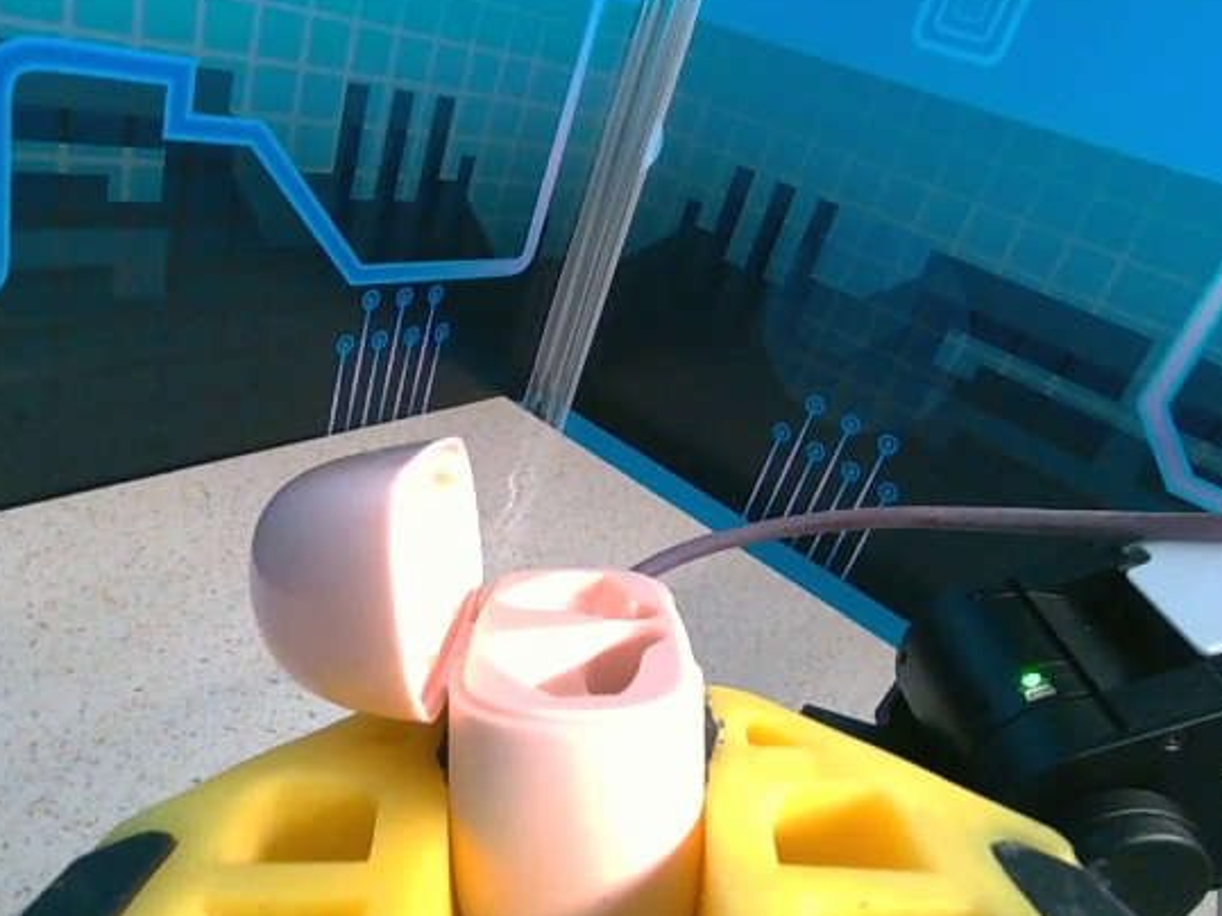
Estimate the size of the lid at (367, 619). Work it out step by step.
Actual span ≈ 2.1 cm
Endpoints: (367, 454), (367, 713)
Span in the image = 713 - 454 = 259 px
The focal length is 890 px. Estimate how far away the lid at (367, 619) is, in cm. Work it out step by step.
Depth = focal length × actual span / span in the image = 890 × 2.1 / 259 = 7.2 cm
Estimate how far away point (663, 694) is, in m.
0.06
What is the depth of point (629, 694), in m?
0.06
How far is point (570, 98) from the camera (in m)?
0.81
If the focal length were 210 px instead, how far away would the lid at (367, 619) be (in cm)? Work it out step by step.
Depth = focal length × actual span / span in the image = 210 × 2.1 / 259 = 1.7 cm
